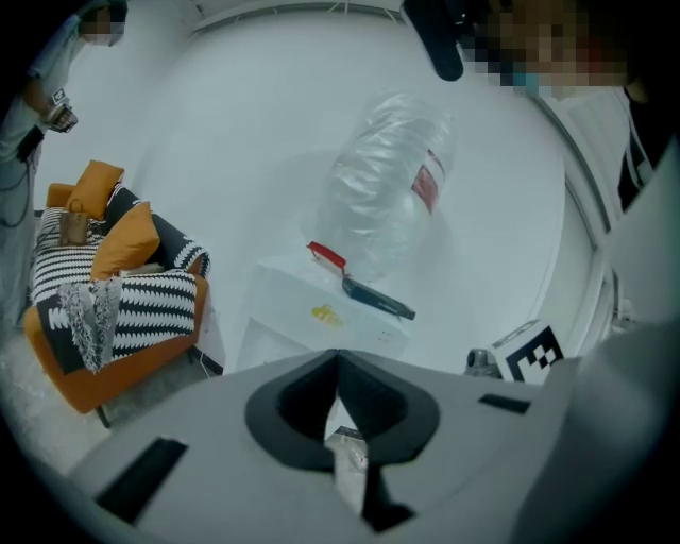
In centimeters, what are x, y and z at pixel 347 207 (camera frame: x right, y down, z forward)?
(1.5, -11.6, 27.2)

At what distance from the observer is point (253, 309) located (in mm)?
251

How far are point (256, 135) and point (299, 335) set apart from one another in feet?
2.582

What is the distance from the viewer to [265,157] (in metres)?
0.522

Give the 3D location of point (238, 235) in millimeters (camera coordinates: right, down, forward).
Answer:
(-400, -148, 564)

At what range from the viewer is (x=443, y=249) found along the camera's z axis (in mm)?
536

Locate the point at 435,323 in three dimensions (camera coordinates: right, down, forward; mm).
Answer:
(378, 202, 565)

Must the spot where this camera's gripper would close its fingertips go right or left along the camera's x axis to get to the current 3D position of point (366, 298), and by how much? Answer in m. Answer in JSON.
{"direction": "right", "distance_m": 0.037}

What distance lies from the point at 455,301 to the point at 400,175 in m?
0.550

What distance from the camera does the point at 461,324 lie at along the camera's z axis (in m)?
0.563

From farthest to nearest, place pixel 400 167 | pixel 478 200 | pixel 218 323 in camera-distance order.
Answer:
pixel 218 323
pixel 478 200
pixel 400 167

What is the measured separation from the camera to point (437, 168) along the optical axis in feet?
0.843

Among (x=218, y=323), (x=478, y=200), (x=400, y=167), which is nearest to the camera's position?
(x=400, y=167)

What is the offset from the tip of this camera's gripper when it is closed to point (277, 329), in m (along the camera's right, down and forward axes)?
(-0.112, 0.043, 0.142)

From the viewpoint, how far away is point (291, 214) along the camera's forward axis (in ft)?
1.798

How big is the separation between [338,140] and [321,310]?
2.033 feet

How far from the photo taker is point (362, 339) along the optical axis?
0.821 ft

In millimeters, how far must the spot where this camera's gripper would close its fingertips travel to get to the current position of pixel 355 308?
137

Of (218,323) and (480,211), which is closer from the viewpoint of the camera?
(480,211)

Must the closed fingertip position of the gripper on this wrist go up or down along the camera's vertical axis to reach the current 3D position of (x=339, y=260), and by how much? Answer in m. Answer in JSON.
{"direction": "up", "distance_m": 0.075}

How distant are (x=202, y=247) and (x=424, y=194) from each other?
0.820 meters

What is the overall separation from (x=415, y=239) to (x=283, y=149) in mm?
598

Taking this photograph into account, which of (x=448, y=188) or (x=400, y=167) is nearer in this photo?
(x=400, y=167)

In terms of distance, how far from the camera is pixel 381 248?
0.289m

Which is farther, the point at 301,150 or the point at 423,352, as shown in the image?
the point at 423,352

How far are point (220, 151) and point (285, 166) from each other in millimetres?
364

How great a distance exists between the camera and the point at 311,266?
0.973ft
